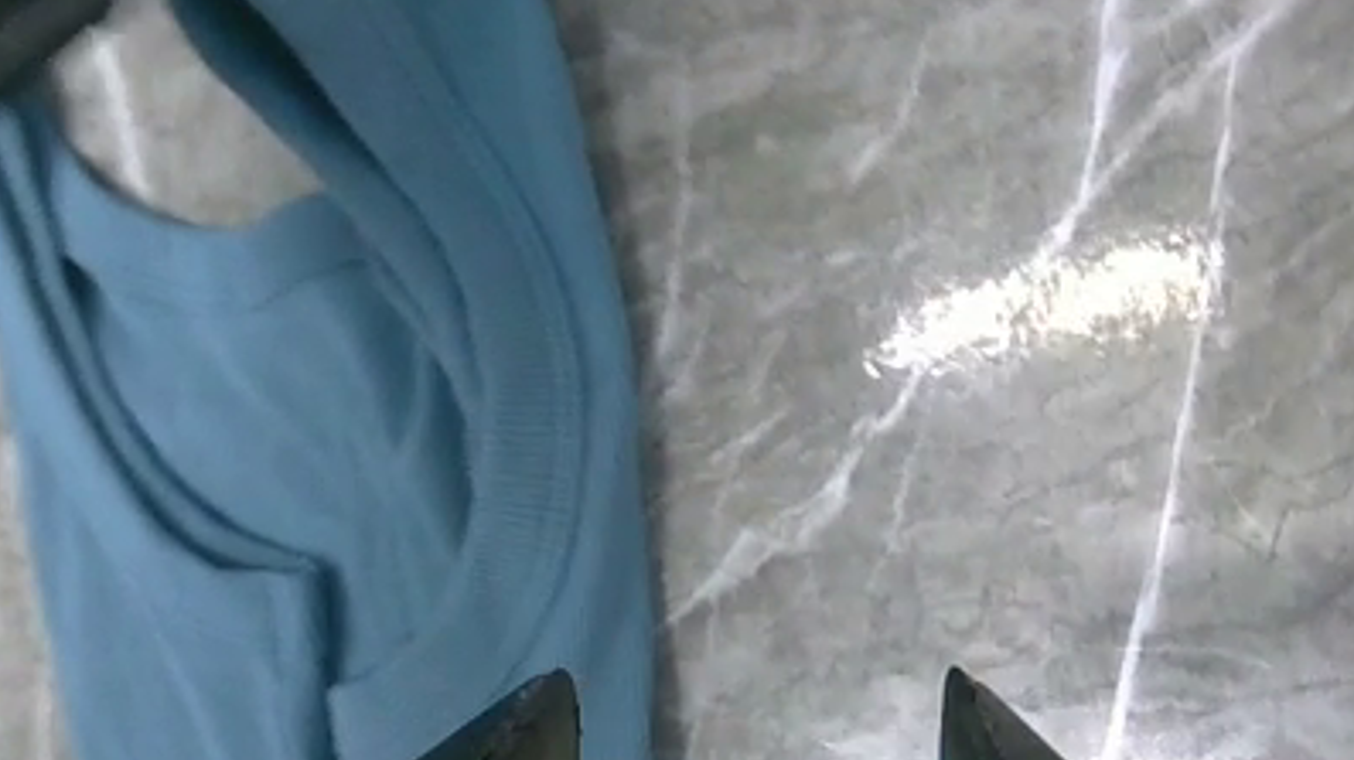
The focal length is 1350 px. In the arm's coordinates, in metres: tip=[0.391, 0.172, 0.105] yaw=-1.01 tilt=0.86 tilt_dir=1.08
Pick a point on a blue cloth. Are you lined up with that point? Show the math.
Blue cloth: at (332, 434)
Going straight down, the gripper lands at: (1046, 583)
Error right in the image ≈ -0.160 m
Error up in the image ≈ 0.021 m
Image right, in the arm's axes = (cos(yaw), sin(yaw)) = (cos(-1.01), sin(-1.01)) = (0.532, -0.847)
Image up, in the arm's axes = (-sin(yaw), cos(yaw)) = (0.847, 0.532)
Move = error right × image right + error up × image up = -0.160 × (0.532, -0.847) + 0.021 × (0.847, 0.532) = (-0.067, 0.147) m
New position = tip + move = (0.391, 0.172) + (-0.067, 0.147) = (0.324, 0.319) m
Length of the move = √((-0.067)² + 0.147²) = 0.162 m
Lined up (within 0.02 m)? 0.162 ≥ 0.02, so no
